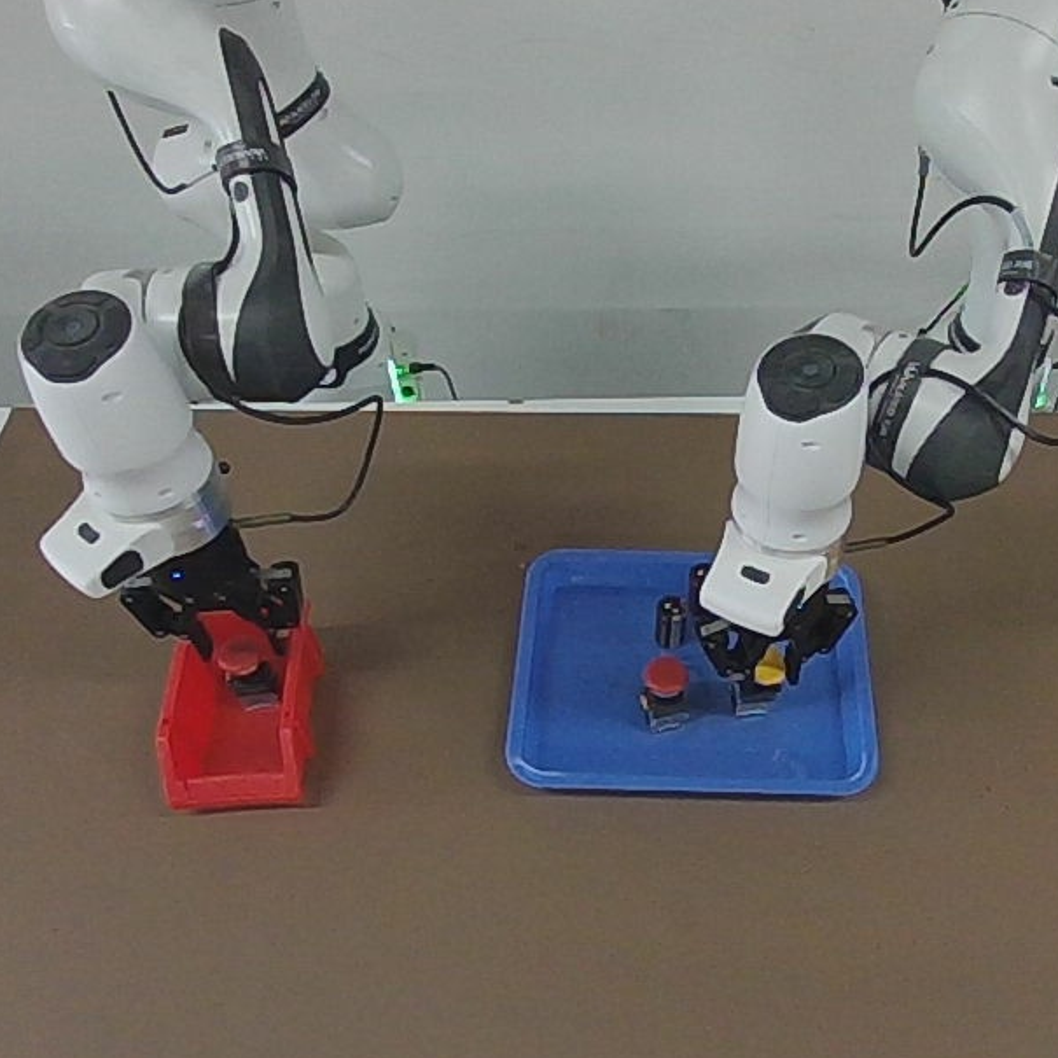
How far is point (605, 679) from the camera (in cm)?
103.3
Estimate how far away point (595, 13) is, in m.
1.483
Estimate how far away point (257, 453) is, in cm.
119.9
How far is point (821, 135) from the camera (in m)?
1.636
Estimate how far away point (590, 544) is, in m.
1.114
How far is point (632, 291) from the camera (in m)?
1.861
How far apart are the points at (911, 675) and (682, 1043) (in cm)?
41.2
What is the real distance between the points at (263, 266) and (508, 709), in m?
0.439
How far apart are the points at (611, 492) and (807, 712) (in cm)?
33.6
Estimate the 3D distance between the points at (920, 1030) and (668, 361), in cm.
140.9
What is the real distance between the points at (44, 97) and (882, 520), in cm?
136.1
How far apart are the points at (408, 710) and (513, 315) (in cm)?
107.9
